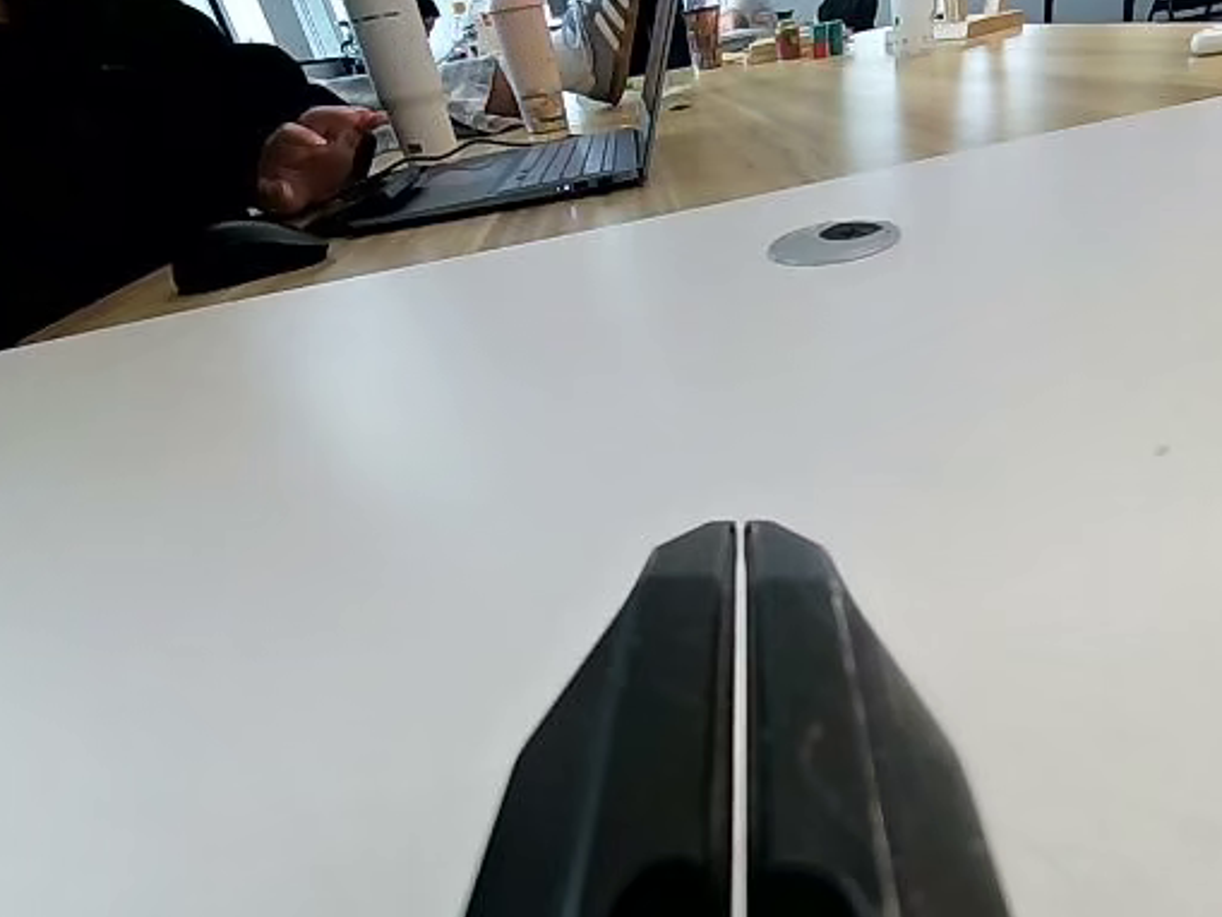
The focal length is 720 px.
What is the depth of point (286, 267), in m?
0.542
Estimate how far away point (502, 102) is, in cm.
106.3
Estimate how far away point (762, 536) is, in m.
0.086
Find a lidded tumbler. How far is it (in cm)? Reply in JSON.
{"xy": [394, 49], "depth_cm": 80.6}
